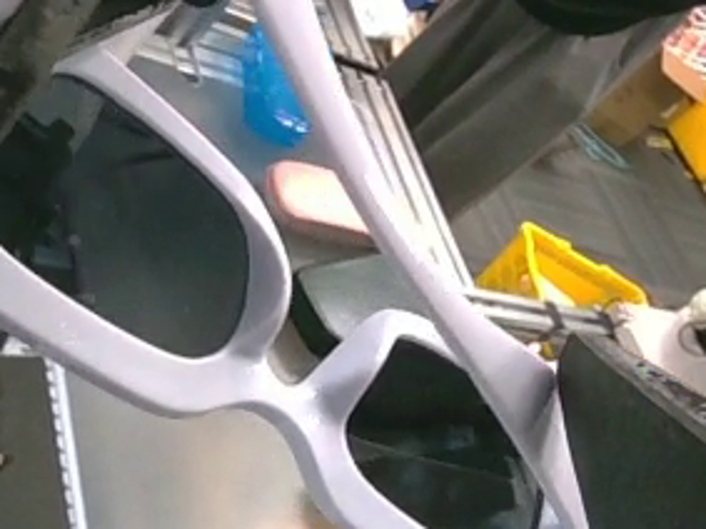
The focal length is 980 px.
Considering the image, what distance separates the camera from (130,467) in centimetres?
58.7

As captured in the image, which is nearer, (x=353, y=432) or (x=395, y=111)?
(x=353, y=432)

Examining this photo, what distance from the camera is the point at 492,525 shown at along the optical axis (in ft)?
0.590

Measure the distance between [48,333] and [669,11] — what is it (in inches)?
57.27

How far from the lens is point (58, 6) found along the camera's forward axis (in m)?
0.115

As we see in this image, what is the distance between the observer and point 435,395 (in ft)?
0.580

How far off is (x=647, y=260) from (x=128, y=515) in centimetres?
281.2

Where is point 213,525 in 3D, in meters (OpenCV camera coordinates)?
(-0.087, 0.160, 0.603)

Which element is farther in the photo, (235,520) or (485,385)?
(235,520)

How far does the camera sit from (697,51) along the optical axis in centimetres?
329.1

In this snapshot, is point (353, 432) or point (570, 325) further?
point (570, 325)

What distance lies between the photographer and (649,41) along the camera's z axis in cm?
154.3

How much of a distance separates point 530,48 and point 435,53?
162 millimetres

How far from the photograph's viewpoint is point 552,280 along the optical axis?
239.7cm

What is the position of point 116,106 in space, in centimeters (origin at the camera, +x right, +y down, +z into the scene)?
(-3.7, -2.5, 15.0)

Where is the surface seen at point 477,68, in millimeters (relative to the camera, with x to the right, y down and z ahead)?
(206, -327, 1632)

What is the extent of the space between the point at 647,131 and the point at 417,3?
1.422 metres

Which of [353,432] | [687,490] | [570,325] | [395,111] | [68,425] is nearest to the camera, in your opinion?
[687,490]

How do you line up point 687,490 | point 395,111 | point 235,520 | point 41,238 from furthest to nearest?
point 395,111 > point 235,520 > point 41,238 > point 687,490

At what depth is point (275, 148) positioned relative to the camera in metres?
0.878

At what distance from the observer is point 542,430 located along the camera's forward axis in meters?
0.151

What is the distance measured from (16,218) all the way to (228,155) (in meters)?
0.692

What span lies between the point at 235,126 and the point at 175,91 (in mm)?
62
